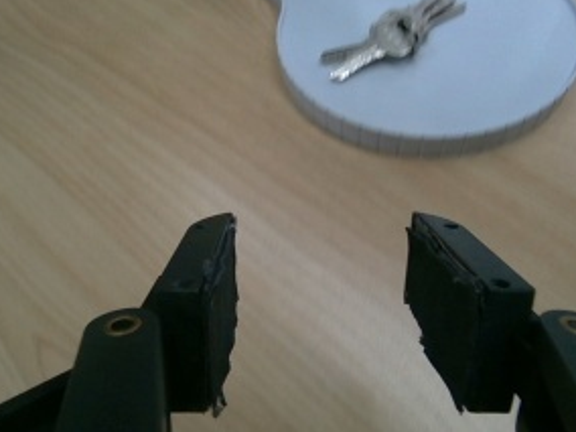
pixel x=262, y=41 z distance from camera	28.2 cm.
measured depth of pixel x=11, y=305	21.0 cm.
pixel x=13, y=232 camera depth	23.1 cm.
